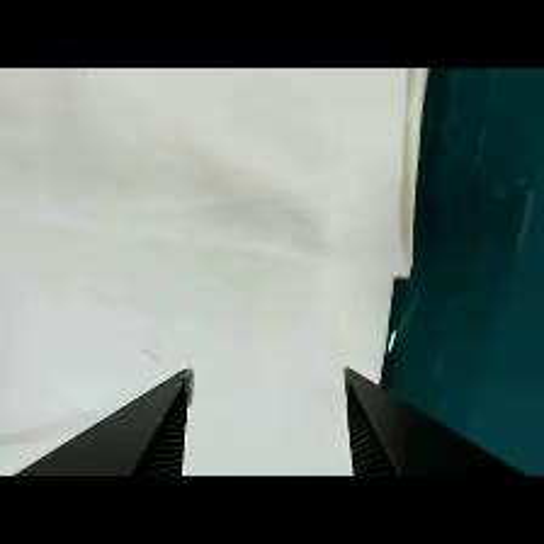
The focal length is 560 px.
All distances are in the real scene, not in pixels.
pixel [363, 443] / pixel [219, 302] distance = 3.9 inches.
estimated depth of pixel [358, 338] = 9.1 inches.
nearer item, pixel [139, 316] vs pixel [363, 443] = Pixel [363, 443].
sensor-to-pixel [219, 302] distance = 9.4 inches.
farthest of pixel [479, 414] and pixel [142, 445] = Pixel [479, 414].
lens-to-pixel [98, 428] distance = 4.8 inches.
